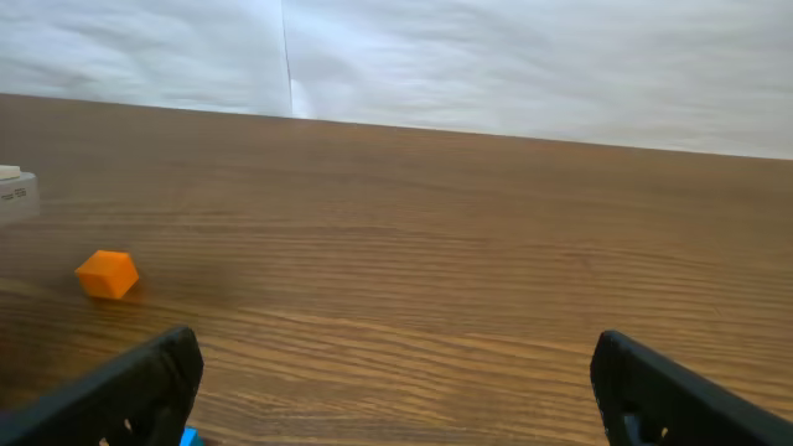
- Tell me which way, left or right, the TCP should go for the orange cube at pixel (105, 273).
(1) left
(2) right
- 1
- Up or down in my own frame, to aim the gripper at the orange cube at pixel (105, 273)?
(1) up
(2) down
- 2
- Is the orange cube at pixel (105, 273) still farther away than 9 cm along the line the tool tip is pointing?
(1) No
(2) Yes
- 2
